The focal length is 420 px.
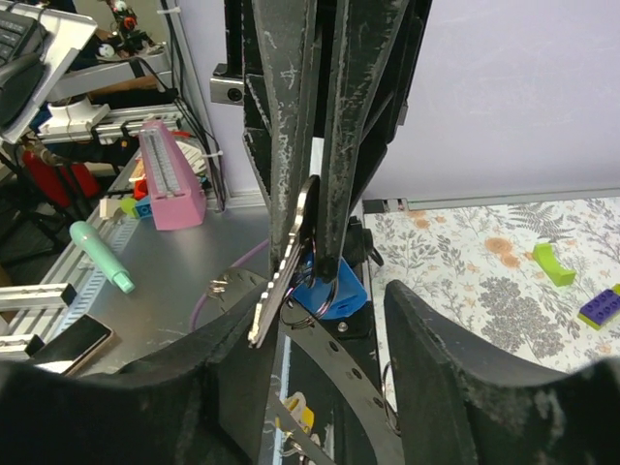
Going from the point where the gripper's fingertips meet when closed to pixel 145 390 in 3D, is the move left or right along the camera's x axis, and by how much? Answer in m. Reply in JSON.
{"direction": "left", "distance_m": 0.027}

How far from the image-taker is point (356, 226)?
56.6 centimetres

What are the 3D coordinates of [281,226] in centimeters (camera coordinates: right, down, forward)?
(-0.7, -0.2, 10.9)

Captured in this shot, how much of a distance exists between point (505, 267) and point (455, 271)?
0.263 ft

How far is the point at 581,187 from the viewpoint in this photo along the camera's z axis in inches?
34.41

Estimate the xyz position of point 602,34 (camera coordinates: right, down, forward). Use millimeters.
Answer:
(504, -342, 692)

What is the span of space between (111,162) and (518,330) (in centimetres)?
129.6

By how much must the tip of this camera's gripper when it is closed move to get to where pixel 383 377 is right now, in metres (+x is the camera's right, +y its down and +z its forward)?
(0.087, 0.167, 0.384)

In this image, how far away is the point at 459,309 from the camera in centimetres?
61.2

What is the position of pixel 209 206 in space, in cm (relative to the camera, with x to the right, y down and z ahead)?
(-21.3, -5.4, 90.9)

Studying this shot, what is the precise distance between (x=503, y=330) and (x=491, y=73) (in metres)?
0.466

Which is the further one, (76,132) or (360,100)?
(76,132)

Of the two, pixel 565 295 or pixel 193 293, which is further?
pixel 193 293

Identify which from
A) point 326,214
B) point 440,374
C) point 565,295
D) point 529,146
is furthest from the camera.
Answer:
point 529,146

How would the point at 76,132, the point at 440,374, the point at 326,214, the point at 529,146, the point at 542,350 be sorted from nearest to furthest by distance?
the point at 440,374
the point at 326,214
the point at 542,350
the point at 529,146
the point at 76,132

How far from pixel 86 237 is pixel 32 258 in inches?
68.68

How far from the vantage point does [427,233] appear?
0.756 meters

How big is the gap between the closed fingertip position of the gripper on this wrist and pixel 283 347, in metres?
0.472

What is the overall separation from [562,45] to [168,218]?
2.614 feet

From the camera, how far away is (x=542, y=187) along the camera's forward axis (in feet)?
2.918

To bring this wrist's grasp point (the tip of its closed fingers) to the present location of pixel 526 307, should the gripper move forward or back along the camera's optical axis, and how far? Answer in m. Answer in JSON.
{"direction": "forward", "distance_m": 0.449}

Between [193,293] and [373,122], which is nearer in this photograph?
[373,122]

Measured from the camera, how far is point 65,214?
232.3 centimetres

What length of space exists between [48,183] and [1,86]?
208.3cm

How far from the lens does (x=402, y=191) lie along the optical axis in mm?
913

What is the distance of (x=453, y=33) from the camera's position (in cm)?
70.7

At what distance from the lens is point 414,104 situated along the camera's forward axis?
78.9 cm
